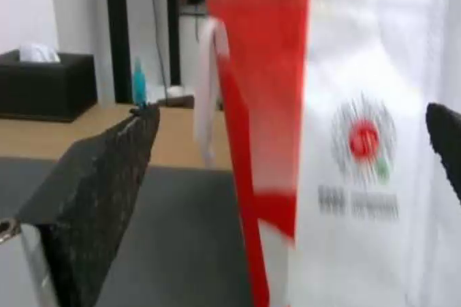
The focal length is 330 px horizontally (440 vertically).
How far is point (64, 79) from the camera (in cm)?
71.5
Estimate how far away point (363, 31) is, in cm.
22.9
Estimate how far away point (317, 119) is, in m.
0.236
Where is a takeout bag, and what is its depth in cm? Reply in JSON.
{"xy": [330, 45], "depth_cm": 23.0}
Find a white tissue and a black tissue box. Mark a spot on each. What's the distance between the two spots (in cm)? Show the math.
White tissue: pixel (33, 52), depth ≈ 75.8 cm
Black tissue box: pixel (17, 89), depth ≈ 71.7 cm
Difference in the image plane ≈ 6.7 cm
Depth difference = 75.8 − 71.7 = 4.1 cm
Straight-line distance = √(difference in the image plane² + depth difference²) = √(6.7² + 4.1²) = 7.9 cm
